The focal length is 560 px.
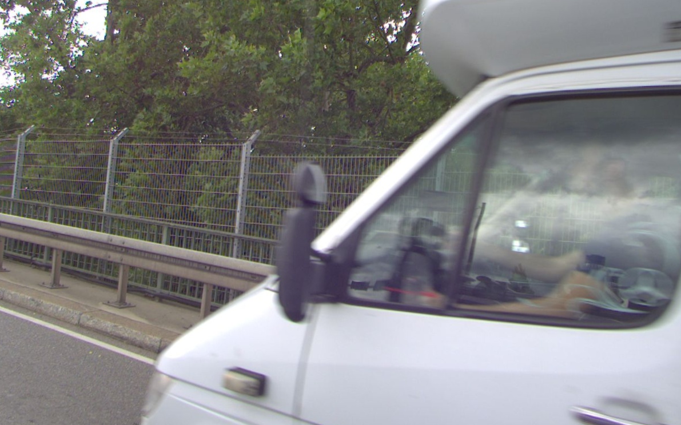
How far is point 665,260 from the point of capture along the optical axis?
1.50 m

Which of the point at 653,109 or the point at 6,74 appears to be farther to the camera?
the point at 6,74

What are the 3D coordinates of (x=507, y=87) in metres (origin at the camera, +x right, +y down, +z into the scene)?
(0.57, -0.41, 1.98)

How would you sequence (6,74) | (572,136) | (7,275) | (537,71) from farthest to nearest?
(6,74)
(7,275)
(572,136)
(537,71)

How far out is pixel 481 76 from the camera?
2094mm

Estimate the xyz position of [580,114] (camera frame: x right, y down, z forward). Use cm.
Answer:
(62, -25, 152)

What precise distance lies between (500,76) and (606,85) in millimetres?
555

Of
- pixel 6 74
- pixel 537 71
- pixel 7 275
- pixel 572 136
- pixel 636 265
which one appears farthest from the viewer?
pixel 6 74

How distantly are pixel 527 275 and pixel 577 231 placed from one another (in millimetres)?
196

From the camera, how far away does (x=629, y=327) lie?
2865mm

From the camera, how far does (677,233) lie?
1762mm

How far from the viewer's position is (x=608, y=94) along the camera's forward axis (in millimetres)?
1533

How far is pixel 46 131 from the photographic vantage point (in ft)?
40.4

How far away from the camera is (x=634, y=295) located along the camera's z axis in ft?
5.03

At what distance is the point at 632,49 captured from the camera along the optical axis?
1420 millimetres

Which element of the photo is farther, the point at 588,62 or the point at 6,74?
the point at 6,74

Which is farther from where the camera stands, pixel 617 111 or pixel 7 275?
pixel 7 275

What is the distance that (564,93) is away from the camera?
1.48 metres

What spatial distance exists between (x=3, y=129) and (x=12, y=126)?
263 millimetres

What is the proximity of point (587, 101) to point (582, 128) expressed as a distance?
0.07m

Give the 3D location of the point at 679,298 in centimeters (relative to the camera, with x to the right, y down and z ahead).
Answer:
(87, 21, 151)

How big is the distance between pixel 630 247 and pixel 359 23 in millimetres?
1022

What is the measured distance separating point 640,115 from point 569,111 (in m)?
0.17
